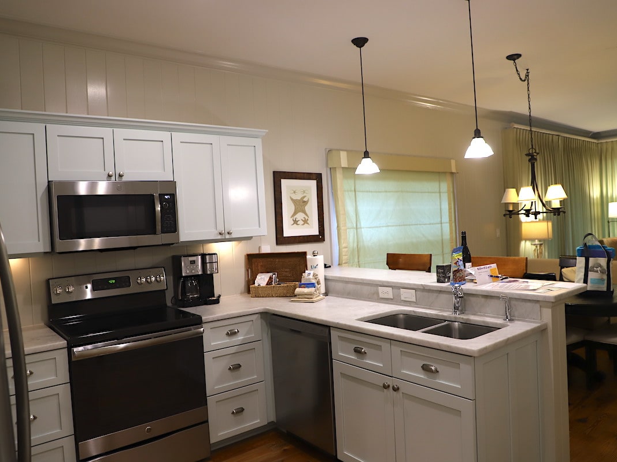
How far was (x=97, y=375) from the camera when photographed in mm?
2424

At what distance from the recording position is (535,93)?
5.15 m

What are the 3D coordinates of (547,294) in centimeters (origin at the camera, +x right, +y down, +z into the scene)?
(115, 30, 223)

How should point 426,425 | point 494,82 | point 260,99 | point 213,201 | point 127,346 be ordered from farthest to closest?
point 494,82 > point 260,99 > point 213,201 > point 127,346 > point 426,425

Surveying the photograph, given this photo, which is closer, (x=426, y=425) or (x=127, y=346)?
(x=426, y=425)

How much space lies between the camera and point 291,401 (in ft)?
9.66

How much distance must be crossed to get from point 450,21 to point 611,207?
20.8 feet

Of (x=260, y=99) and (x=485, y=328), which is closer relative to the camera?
(x=485, y=328)

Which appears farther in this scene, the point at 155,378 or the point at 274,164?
the point at 274,164

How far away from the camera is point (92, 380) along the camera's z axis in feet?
7.91

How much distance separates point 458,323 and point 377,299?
0.71m

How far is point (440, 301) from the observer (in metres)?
2.70

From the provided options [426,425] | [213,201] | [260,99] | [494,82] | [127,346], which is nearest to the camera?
[426,425]

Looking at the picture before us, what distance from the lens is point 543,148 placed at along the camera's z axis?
6775 mm

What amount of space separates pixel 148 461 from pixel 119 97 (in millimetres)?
2289

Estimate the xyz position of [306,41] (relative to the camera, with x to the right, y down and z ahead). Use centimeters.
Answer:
(-1, -136, 334)

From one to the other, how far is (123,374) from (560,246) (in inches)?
255

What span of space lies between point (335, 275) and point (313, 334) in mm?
799

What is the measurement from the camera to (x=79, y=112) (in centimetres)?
299

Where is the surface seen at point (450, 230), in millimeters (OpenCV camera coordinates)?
(1601, -3, 5267)

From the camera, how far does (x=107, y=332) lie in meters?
2.46

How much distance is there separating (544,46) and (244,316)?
3122 mm

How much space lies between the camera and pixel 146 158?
9.55 feet
